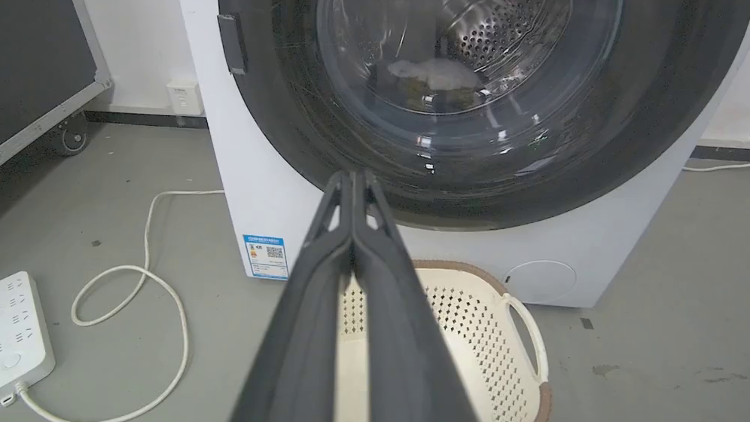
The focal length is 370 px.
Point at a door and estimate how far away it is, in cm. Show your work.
Position in the image: (668, 85)
Edges: (228, 63), (730, 63)
Size in pixels = 730 − 228 = 502 px
True size ≈ 48.7 cm
Distance from the camera = focal length × true size ÷ size in pixels = 370 × 48.7 ÷ 502 = 35.9 cm
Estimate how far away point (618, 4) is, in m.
0.355
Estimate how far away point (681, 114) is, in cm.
35.3
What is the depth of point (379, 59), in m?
0.452
